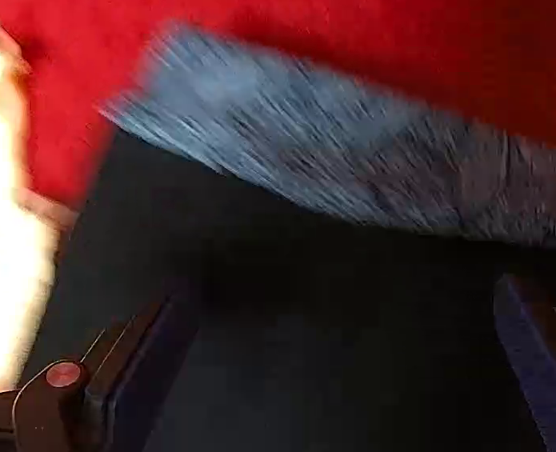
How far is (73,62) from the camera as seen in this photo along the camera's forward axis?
0.211 metres

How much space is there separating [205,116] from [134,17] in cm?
8.2

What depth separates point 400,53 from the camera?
18.4 cm

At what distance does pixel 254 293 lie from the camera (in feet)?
0.517

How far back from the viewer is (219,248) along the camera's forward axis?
16.2 cm

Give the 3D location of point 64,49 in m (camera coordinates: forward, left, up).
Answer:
(0.213, 0.106, 0.080)

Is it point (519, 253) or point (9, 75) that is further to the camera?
point (9, 75)

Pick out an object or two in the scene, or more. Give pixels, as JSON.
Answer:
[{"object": "pants", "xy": [422, 398]}]

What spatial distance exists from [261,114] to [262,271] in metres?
0.051

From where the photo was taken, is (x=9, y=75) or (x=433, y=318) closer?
(x=433, y=318)

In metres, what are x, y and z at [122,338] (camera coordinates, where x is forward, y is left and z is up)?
(0.099, 0.033, -0.024)

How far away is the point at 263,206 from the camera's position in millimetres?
164

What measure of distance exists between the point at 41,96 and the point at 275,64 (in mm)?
127

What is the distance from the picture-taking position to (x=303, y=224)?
0.161 meters

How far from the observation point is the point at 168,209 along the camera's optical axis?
168 millimetres

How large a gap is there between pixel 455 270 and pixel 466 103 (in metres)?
0.071

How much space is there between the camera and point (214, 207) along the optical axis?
16.6cm
